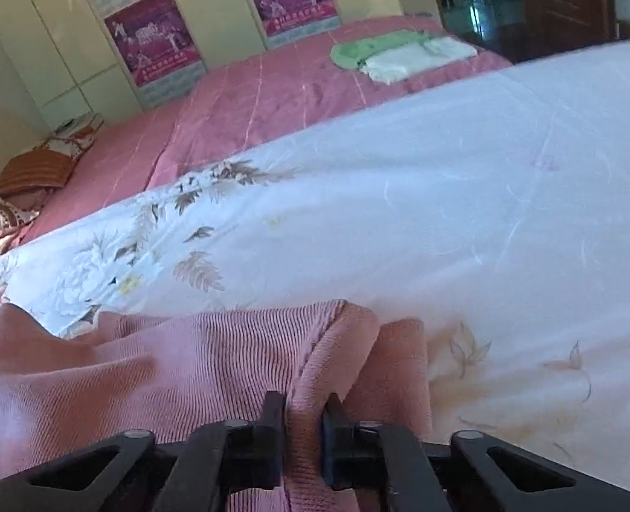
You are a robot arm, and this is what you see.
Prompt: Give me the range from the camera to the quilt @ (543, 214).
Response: 222mm.

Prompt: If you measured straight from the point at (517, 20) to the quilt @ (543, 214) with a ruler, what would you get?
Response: 3631mm.

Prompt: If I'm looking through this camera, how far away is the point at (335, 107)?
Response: 1044mm.

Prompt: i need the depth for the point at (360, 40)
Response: 1382mm.

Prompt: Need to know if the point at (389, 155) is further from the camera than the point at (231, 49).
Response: No.

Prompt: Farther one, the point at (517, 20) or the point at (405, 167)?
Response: The point at (517, 20).

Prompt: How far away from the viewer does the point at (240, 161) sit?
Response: 380mm.

